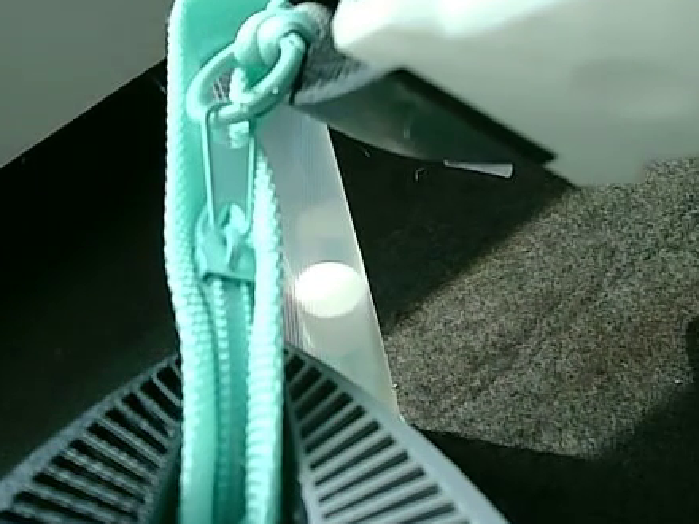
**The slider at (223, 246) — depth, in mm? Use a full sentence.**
The distance between the lens and the slider at (223, 246) is 125 millimeters.

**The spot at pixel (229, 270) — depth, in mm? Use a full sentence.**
The distance between the lens and the spot at pixel (229, 270) is 122 millimeters.

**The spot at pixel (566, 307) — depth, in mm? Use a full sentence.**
The distance between the lens and the spot at pixel (566, 307) is 334 millimeters.

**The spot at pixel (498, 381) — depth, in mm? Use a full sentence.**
The distance between the lens and the spot at pixel (498, 381) is 323 millimeters.

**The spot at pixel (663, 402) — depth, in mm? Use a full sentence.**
The distance between the lens and the spot at pixel (663, 402) is 307 millimeters.

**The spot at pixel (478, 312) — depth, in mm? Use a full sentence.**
The distance between the lens and the spot at pixel (478, 312) is 342 millimeters.

